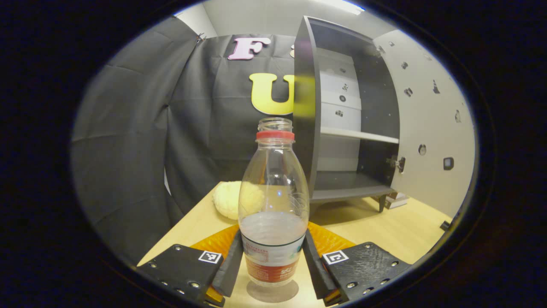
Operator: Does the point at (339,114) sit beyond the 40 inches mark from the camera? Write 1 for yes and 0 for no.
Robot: 0
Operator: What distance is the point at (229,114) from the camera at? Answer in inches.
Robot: 27.1 inches
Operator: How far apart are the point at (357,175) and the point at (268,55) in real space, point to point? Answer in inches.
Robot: 39.4 inches
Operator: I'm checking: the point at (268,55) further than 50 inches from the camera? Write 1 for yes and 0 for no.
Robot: 0
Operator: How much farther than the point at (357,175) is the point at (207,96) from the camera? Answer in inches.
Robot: 4.0 inches
